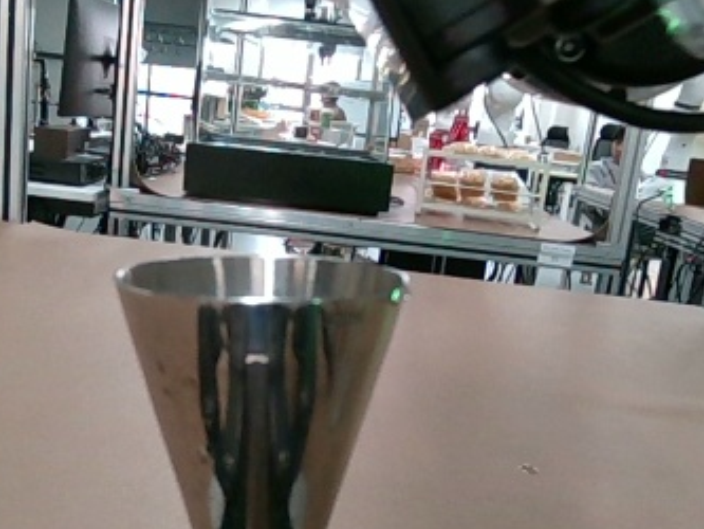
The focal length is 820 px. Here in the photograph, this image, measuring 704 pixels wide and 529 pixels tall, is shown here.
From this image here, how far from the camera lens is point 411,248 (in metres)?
1.878

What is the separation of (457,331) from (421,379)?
0.685ft

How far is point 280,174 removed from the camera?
1.876 metres

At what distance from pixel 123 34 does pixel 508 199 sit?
3.411 ft

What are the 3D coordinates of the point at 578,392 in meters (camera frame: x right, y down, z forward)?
(0.215, 0.123, 0.786)

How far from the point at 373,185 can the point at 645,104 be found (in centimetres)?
168.1

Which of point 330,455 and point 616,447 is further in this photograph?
point 616,447

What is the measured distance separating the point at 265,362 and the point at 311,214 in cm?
174.7

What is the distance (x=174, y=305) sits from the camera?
115 millimetres

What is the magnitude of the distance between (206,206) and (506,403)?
1.199 metres

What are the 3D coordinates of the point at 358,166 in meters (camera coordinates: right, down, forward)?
(0.013, -0.224, 1.906)

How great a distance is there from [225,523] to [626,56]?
16.9 cm

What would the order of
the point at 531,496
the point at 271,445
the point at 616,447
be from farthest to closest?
the point at 616,447 > the point at 531,496 > the point at 271,445

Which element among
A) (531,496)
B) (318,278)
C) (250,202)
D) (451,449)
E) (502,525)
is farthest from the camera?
(250,202)

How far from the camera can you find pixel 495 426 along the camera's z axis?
0.666 m

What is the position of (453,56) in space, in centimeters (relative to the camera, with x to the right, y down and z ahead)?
(2.7, -5.6, 22.7)

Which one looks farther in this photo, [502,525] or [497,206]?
[497,206]

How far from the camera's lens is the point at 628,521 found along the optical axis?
526mm

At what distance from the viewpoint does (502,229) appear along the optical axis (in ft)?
6.496

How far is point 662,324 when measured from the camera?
1.125 metres

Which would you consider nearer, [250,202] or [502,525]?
[502,525]

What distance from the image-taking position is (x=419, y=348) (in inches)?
34.16

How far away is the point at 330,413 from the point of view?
0.122 meters
